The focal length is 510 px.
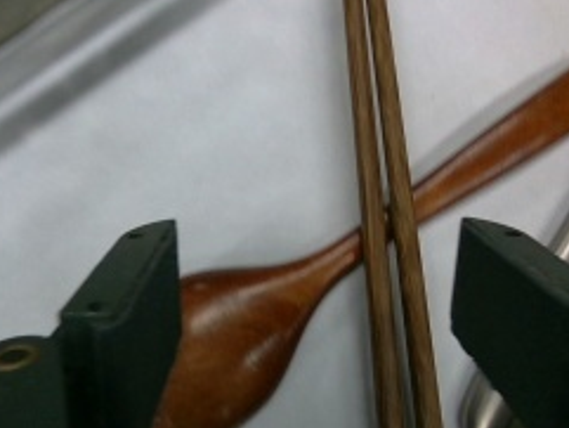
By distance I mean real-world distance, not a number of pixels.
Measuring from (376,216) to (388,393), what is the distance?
1.85 inches

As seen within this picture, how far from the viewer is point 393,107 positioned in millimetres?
141

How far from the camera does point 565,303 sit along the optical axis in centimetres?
7.1

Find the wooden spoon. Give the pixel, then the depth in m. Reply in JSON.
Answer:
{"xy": [249, 327], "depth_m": 0.130}

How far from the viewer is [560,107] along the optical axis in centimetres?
14.5

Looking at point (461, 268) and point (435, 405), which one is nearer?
point (461, 268)

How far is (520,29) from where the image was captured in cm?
15.5

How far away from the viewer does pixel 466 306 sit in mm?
95

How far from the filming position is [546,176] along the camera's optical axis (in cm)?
15.2

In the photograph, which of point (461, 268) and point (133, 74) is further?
point (133, 74)

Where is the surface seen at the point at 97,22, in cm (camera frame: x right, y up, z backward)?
(-5.1, 5.3, -14.0)

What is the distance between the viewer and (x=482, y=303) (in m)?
0.090

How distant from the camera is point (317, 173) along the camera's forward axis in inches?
5.66

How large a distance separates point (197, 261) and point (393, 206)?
5.5cm

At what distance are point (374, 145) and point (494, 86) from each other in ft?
0.144

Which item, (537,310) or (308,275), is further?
(308,275)

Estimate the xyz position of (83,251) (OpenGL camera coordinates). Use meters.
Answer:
(-0.053, -0.010, -0.134)

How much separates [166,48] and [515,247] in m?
0.104
